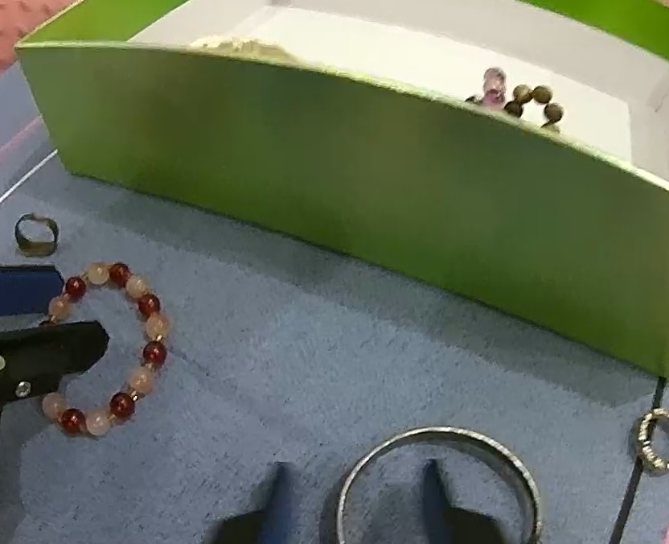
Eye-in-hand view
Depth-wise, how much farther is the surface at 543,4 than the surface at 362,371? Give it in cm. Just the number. 9
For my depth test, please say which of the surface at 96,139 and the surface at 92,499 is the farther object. surface at 96,139
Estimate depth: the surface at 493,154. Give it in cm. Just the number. 12
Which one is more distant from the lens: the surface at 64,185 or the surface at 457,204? surface at 64,185
